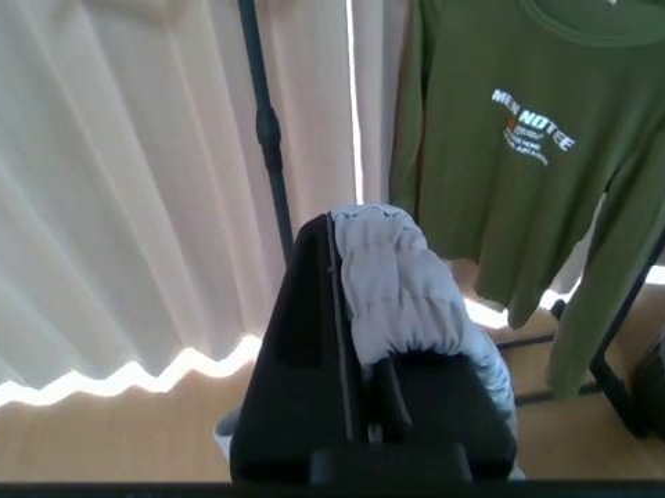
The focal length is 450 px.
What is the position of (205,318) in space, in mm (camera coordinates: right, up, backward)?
(-327, -178, -1152)

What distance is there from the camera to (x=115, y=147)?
0.789 metres

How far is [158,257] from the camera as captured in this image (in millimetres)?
1001

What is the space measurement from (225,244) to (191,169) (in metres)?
0.222

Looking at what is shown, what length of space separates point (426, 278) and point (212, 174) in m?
0.855

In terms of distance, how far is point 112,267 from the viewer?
99.2 centimetres

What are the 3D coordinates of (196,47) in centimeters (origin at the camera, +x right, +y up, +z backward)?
(-22.0, 32.5, -71.6)

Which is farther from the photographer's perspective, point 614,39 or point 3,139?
point 3,139

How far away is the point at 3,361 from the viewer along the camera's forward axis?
1159mm

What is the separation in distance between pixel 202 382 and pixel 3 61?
92.0 cm

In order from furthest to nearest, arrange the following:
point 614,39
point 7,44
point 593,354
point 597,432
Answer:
point 597,432 → point 593,354 → point 7,44 → point 614,39

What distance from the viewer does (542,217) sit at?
72.1 centimetres

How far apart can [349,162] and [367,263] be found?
818mm

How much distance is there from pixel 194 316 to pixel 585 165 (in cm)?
91.4

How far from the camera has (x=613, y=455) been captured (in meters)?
1.072

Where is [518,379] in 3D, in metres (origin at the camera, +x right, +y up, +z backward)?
(0.486, -0.342, -1.212)

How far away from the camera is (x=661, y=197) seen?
57.6 cm

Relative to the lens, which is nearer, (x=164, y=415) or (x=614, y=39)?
(x=614, y=39)

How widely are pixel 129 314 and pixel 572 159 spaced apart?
3.271ft

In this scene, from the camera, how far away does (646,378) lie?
109.4 centimetres

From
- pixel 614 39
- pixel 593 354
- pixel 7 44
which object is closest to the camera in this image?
pixel 614 39

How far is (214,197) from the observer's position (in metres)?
0.927

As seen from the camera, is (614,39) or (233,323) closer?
(614,39)
